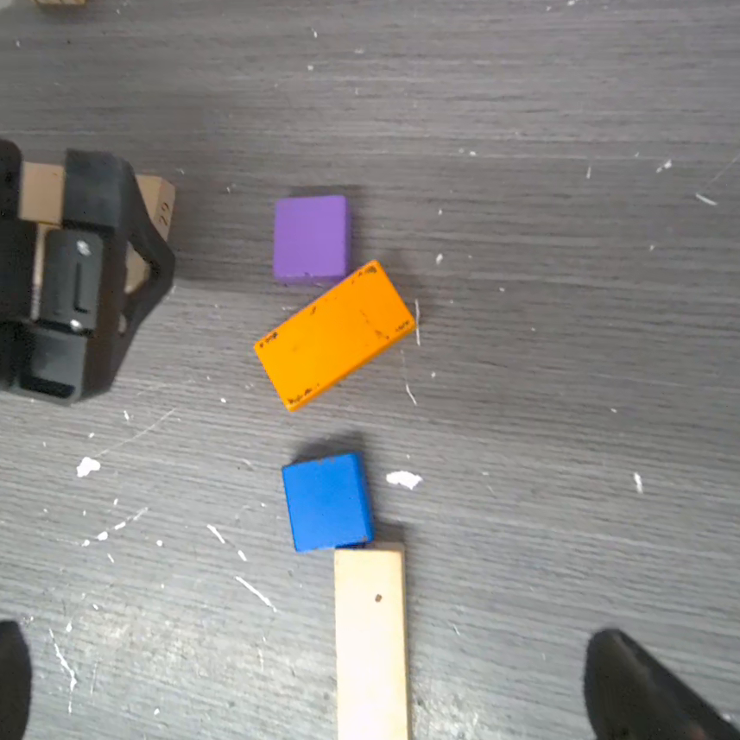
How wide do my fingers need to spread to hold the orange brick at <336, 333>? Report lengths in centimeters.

~3.0 centimeters

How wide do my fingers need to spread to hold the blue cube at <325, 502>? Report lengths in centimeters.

~3.0 centimeters

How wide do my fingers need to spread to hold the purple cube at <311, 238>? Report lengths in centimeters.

~3.0 centimeters

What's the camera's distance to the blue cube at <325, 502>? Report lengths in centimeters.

~21.4 centimeters

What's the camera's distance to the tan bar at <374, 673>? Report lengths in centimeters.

~20.6 centimeters

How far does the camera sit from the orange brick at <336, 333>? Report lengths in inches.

~8.7 inches

